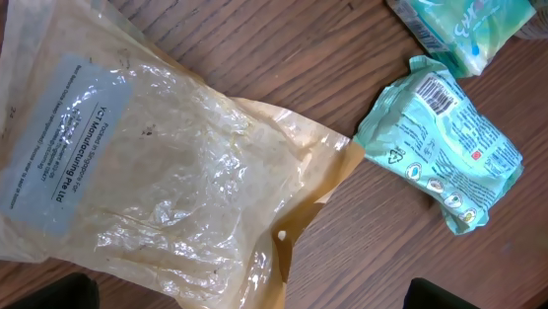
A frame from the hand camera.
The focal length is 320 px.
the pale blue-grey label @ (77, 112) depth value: 5.6 inches
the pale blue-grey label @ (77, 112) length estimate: 3.1 inches
